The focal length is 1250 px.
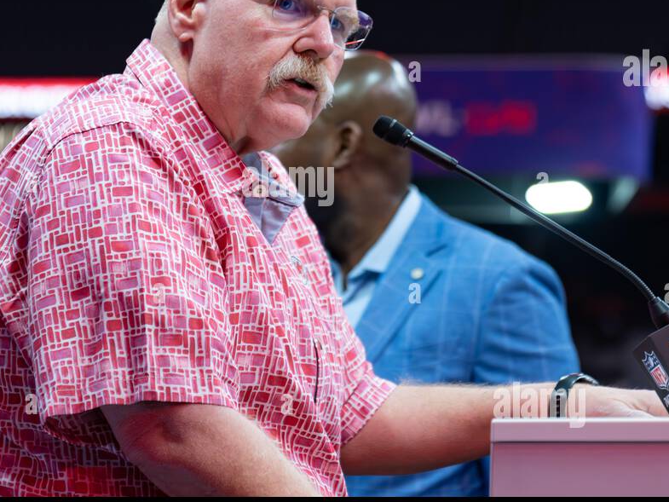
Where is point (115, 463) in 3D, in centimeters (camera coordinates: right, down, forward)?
(-30, 29, 172)

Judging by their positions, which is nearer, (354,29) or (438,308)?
(354,29)

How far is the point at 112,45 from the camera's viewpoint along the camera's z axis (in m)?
11.8

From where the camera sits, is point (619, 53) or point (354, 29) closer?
point (354, 29)

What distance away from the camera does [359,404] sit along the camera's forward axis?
225 cm

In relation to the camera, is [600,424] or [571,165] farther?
[571,165]

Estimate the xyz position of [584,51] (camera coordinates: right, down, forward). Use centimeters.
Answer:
(236, -188, 1190)

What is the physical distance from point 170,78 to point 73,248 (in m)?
0.42

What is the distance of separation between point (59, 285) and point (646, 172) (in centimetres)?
572

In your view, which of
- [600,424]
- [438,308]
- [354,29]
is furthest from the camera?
[438,308]

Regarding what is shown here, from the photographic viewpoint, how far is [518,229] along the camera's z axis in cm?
1118

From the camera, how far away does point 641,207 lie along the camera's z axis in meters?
13.3

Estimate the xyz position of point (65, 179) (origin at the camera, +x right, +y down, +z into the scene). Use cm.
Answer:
(-36, -9, 164)

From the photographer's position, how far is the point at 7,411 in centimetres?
173

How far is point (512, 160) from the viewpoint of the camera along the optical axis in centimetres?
655

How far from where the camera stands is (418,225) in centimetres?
349

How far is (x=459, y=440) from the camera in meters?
2.24

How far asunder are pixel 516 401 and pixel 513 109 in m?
4.59

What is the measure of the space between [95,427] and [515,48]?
1052 centimetres

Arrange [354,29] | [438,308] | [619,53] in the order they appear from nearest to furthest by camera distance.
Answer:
[354,29] → [438,308] → [619,53]

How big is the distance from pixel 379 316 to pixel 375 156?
550 millimetres

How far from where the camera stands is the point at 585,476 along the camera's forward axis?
1492mm

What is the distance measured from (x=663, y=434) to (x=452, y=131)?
16.7ft
